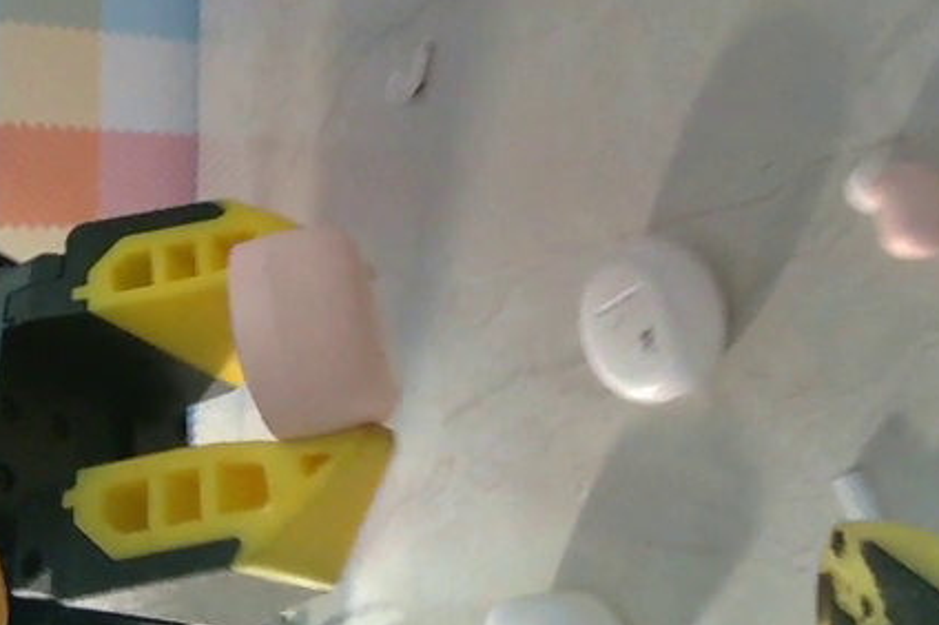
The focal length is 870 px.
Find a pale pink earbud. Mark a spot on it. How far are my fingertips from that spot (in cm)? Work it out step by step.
Where the fingertips would meet: pixel (406, 570), depth ≈ 9.3 cm
Pale pink earbud: pixel (913, 196), depth ≈ 19.4 cm
Ahead = object depth - fingertip depth = 19.4 - 9.3 = 10.1 cm
Right of the fingertips ≈ 11.5 cm
Down from the fingertips ≈ -4.5 cm
Total distance = √(ahead² + right² + down²) = √(10.1² + 11.5² + (-4.5)²) = 16.0 cm
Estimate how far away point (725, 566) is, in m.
0.25
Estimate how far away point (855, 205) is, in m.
0.22
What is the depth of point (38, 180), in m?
0.75
